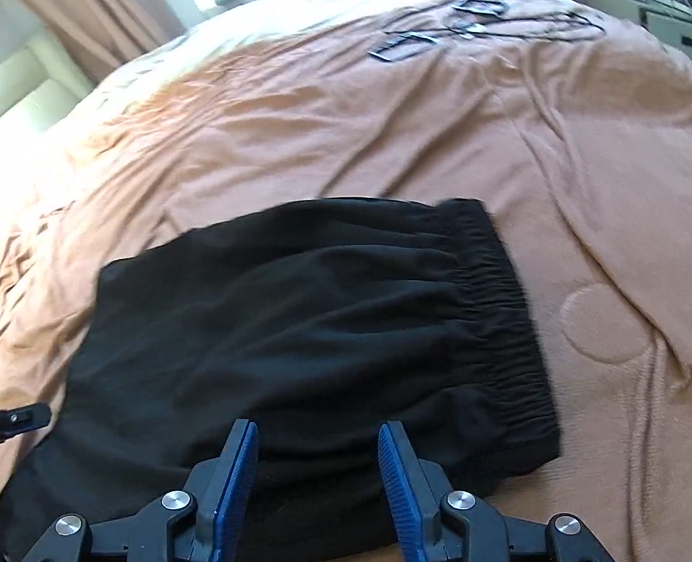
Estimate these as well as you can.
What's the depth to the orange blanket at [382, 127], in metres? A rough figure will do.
Approximately 0.36 m.

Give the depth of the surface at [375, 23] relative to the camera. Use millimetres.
663 mm.

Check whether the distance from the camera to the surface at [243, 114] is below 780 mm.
Yes

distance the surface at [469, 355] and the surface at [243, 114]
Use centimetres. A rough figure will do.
51 cm or so.

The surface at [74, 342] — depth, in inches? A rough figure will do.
It's about 13 in away.

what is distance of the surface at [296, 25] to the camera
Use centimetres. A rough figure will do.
Close to 79 cm.

